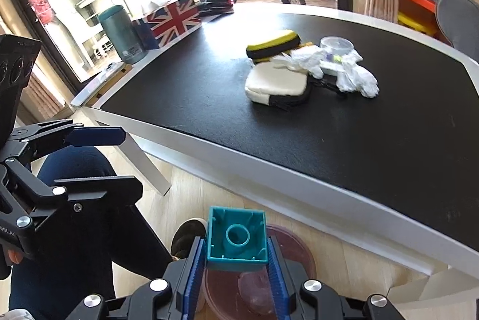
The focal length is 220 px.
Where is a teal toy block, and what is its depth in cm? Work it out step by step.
Position in the image: (236, 238)
Endpoints: (237, 271), (239, 208)
Size in the image = √((239 - 237)² + (271 - 208)²) = 63 px
Real size ≈ 3.3 cm
Distance = focal length × real size / size in the image = 220 × 3.3 / 63 = 11.5 cm
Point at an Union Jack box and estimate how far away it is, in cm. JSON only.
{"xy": [175, 19], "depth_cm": 42.7}
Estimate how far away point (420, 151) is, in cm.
16.8
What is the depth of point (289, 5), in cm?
45.4
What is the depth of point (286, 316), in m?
0.067
